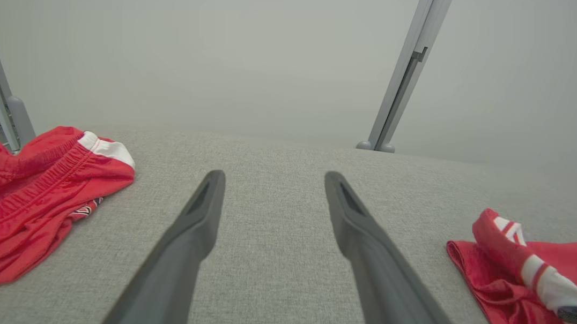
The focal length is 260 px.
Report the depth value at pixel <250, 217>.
Looks like 25.8cm.
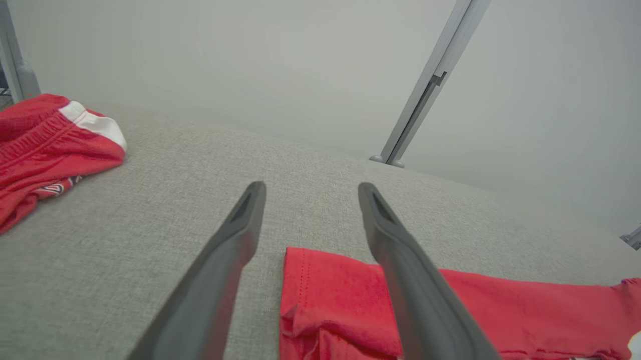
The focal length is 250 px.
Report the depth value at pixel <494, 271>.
Looks like 25.0cm.
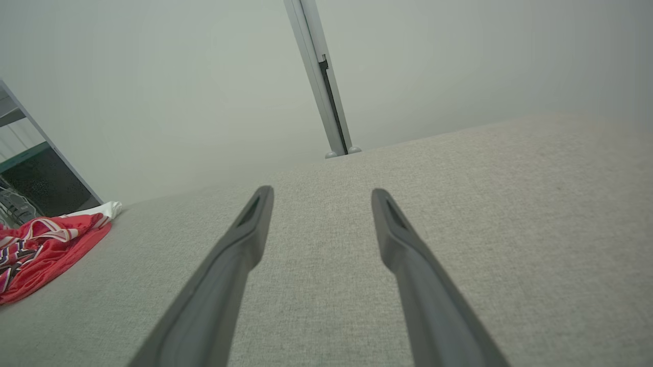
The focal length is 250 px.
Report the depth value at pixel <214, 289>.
Looks like 6.2cm.
